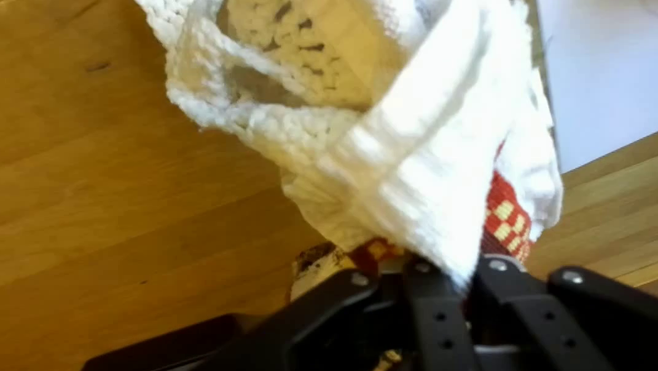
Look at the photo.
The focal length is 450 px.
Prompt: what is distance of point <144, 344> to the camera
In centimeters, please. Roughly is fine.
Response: 43 cm

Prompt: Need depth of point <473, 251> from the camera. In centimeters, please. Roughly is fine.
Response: 13 cm

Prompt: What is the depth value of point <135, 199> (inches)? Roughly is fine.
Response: 14 in

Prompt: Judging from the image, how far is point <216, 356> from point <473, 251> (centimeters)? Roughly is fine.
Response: 7 cm

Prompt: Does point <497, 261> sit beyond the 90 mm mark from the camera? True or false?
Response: true

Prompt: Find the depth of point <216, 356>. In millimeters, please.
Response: 94 mm

